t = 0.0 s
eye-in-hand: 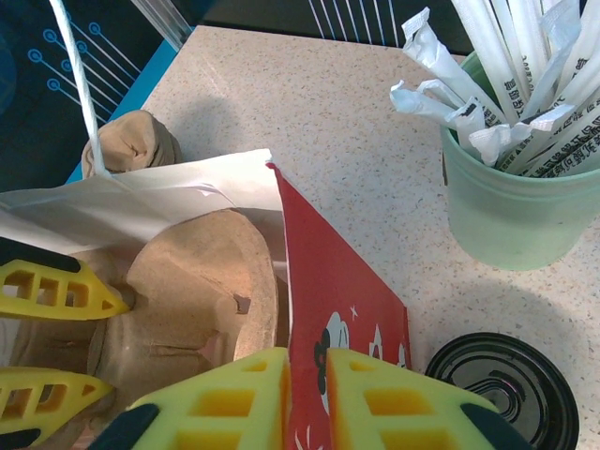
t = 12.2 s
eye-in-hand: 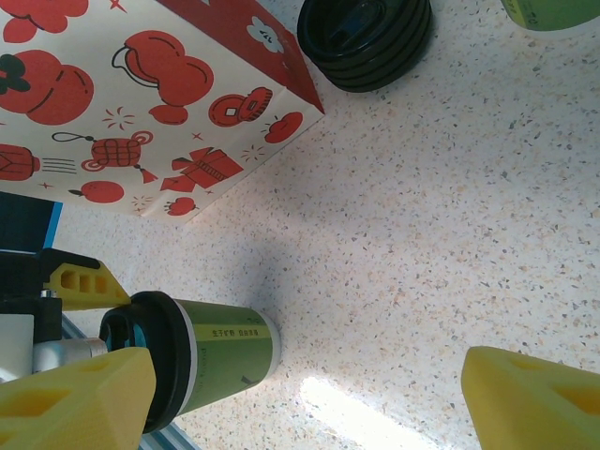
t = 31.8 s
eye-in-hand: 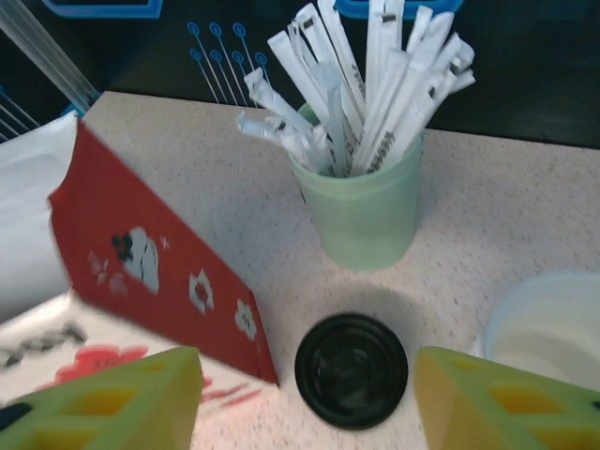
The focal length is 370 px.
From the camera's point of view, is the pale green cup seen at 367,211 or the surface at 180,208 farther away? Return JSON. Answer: {"answer": "surface at 180,208"}
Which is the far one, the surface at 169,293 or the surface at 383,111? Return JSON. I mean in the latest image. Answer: {"answer": "surface at 383,111"}
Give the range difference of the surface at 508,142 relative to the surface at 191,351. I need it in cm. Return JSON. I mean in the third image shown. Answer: {"answer_cm": 34.3}
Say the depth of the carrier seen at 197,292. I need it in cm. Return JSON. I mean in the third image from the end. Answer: {"answer_cm": 17.8}
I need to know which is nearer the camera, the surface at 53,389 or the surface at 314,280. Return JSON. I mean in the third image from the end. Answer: {"answer": "surface at 314,280"}
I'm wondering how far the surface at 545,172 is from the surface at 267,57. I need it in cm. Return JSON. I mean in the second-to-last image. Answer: {"answer_cm": 20.5}
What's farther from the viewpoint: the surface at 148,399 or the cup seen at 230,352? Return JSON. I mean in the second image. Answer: {"answer": "cup seen at 230,352"}
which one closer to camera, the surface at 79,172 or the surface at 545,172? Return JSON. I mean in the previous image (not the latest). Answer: {"answer": "surface at 545,172"}
